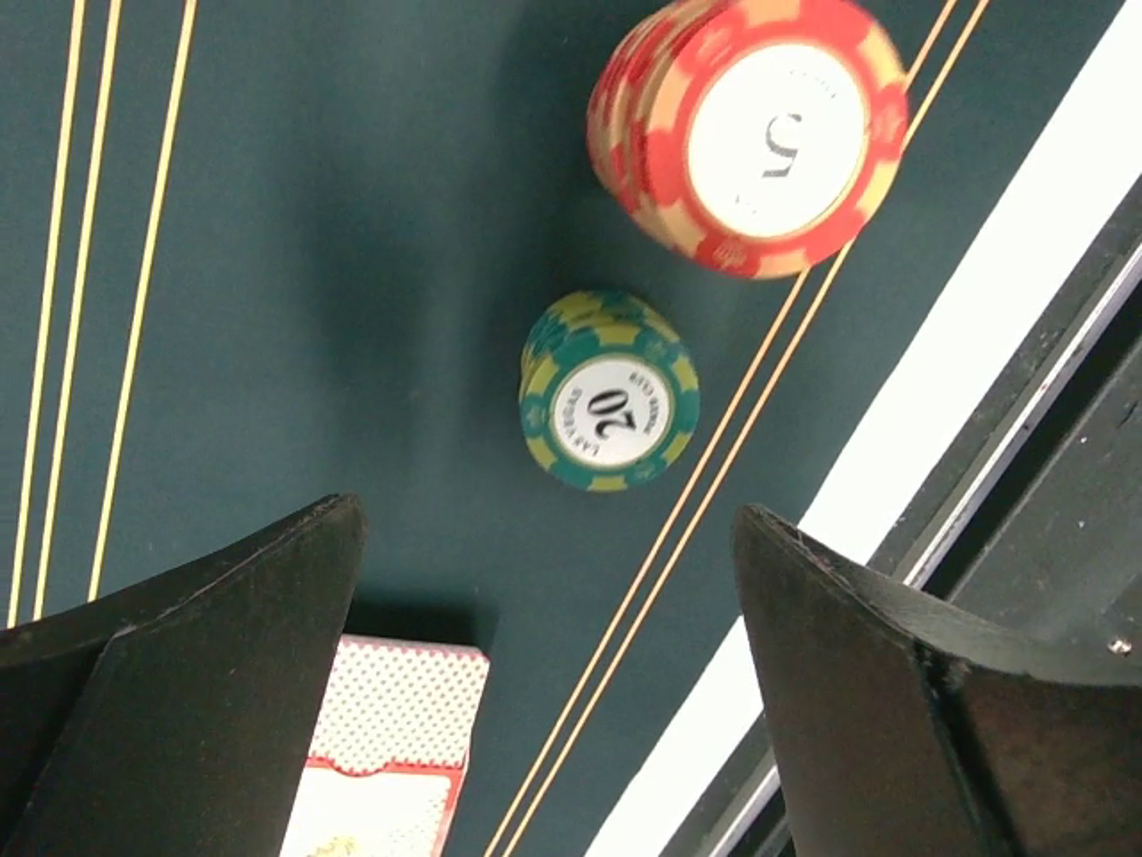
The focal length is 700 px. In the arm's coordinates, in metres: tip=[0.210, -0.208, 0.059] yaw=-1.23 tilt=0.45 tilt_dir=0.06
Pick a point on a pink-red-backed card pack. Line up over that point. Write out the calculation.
Pink-red-backed card pack: at (389, 741)
Going straight down, the gripper lands at: (528, 423)
Gap right in the picture ≈ -0.047 m
Gap up in the picture ≈ -0.096 m
Picture right, in the arm's axes = (cos(yaw), sin(yaw)) = (cos(-1.23), sin(-1.23)) = (0.334, -0.942)
Picture up, in the arm's axes = (-sin(yaw), cos(yaw)) = (0.942, 0.334)
Move = gap right × picture right + gap up × picture up = -0.047 × (0.334, -0.942) + (-0.096) × (0.942, 0.334) = (-0.106, 0.012) m
Target = tip + move = (0.210, -0.208) + (-0.106, 0.012) = (0.104, -0.196) m
Length of the move = √((-0.106)² + 0.012²) = 0.107 m
Lined up before the move (within 0.02 m)? 0.107 ≥ 0.02, so no
